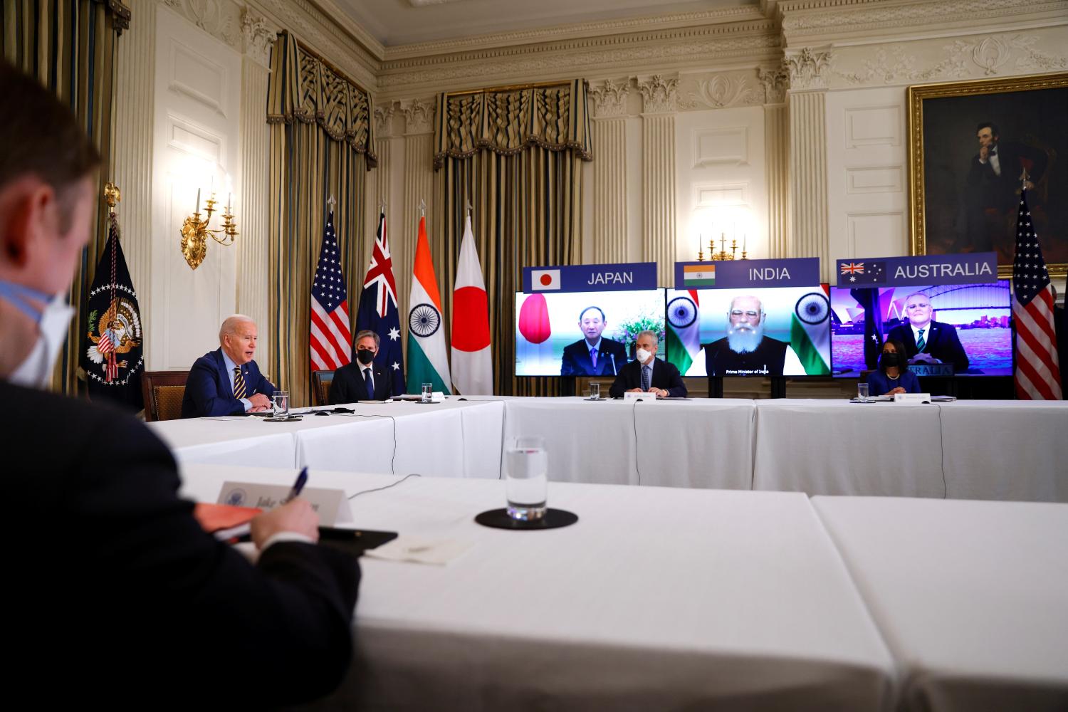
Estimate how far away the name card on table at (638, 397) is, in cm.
460.2
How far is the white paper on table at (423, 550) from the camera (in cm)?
92.5
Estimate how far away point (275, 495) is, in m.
1.068
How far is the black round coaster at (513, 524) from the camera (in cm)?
109.1
